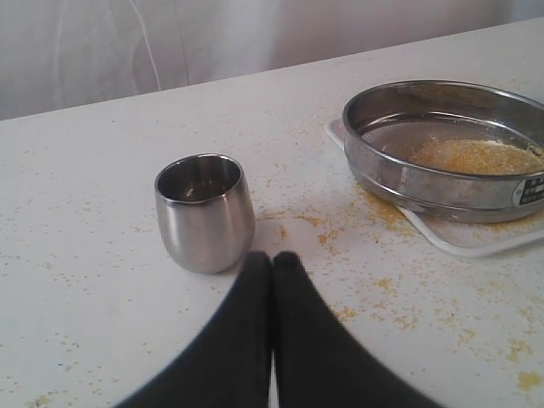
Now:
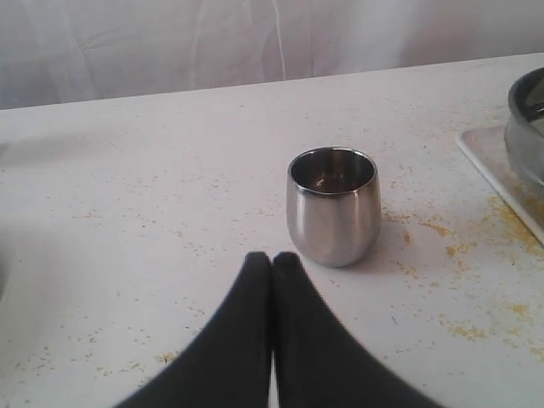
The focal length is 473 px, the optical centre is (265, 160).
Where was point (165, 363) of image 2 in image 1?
[38, 406]
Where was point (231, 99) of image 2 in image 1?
[102, 116]
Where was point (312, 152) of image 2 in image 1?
[179, 163]
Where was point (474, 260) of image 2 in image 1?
[343, 245]
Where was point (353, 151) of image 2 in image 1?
[219, 156]
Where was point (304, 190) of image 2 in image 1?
[172, 202]
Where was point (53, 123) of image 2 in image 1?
out of view
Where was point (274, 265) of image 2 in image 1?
on the gripper
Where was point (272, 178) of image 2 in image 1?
[149, 193]
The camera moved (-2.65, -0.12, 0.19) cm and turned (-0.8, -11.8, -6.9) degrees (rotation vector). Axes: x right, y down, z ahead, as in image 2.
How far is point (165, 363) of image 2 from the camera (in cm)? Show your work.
Same point in image 1: (38, 406)
Lens distortion: small
Corrected for the turn = (38, 406) rotated by (0.8, 11.8, 6.9) degrees = (125, 358)
Parallax in x = 125 − 165 = -40 px
Pixels from centre = 125 − 265 = -140 px
Depth = (focal length × move right − pixels from centre × move ahead) ÷ parallax = (473 × (-2.65) − (-140) × 0.19) ÷ (-40) = (-1253.45 − (-26.6)) ÷ (-40) = -1226.85 ÷ (-40) = 30.7 cm
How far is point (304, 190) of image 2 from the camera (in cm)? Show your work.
Same point in image 1: (172, 202)
Lens distortion: small
Corrected for the turn = (172, 202) rotated by (0.8, 11.8, 6.9) degrees = (267, 189)
Parallax in x = 267 − 304 = -37 px
Pixels from centre = 267 − 265 = 2 px
Depth = (focal length × move right − pixels from centre × move ahead) ÷ parallax = (473 × (-2.65) − 2 × 0.19) ÷ (-37) = (-1253.45 − 0.38) ÷ (-37) = -1253.83 ÷ (-37) = 33.9 cm
